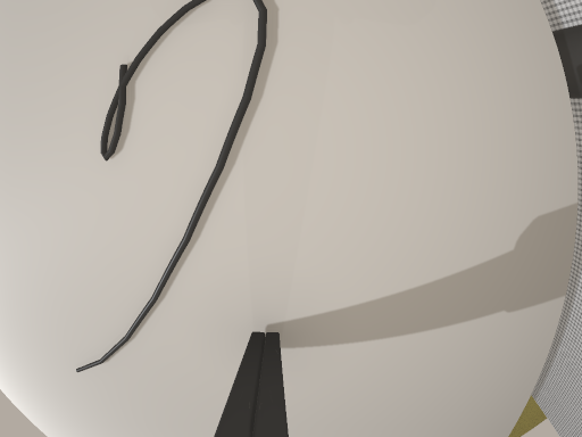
Pick the farther one: the spot at 547,371 or the spot at 165,422. Use a full sentence.
Of the spot at 547,371 and the spot at 165,422, the camera is farther from the spot at 547,371.

How far into the scene is the spot at 251,249, counting from the camera, in meters? Use a full sentence.
The spot at 251,249 lies at roughly 0.113 m from the camera.

Quick one: depth of the spot at 150,189, in meters? Use a full sentence.
The z-distance from the camera to the spot at 150,189 is 0.105 m.

Estimate how far the spot at 251,249 lies from the spot at 215,248 in the physical scene. Give it in meters. Use a full sentence.
The spot at 215,248 and the spot at 251,249 are 0.016 m apart.

how far away is the spot at 281,17 from the camera in this shot
Give it in meters. Use a full sentence.
From the viewpoint of this photo, the spot at 281,17 is 0.084 m away.

Find the distance between the spot at 215,248 and the camera. Give it in meters. Use a full sentence.
From the lens, the spot at 215,248 is about 0.113 m away.

Where along the depth axis is the spot at 260,198, counting from the camera, in meters? Use a full sentence.
In camera coordinates, the spot at 260,198 has a depth of 0.106 m.

What is the Euclidean distance between the spot at 547,371 and the spot at 150,189, in meters? Use a full sentence.
The segment joining the spot at 547,371 and the spot at 150,189 has a length of 0.807 m.

